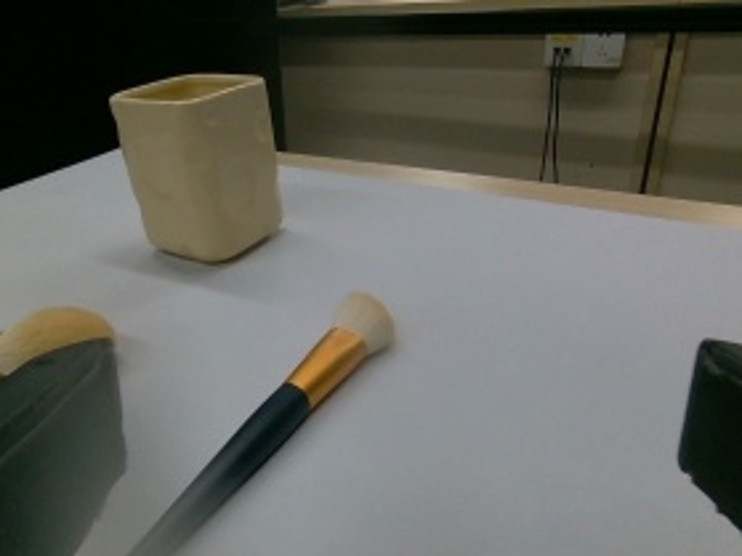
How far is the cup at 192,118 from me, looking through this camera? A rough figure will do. 34cm
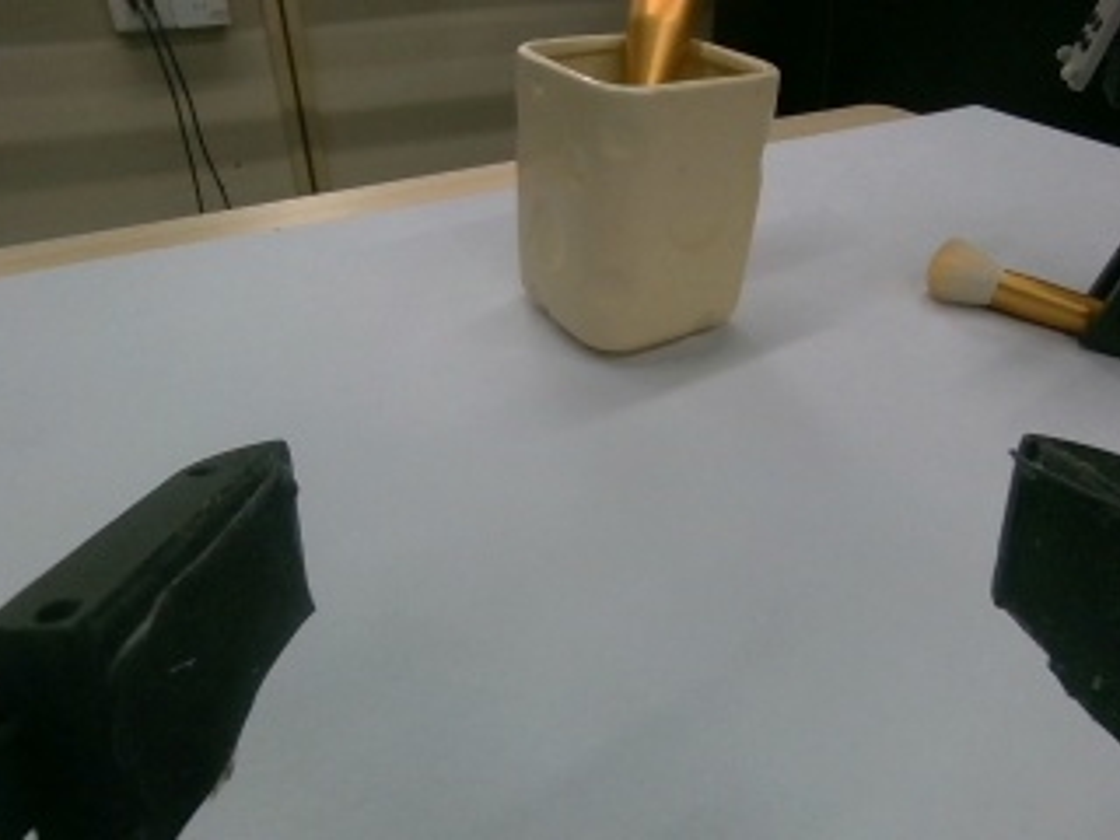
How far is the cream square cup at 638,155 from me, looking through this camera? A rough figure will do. 26cm
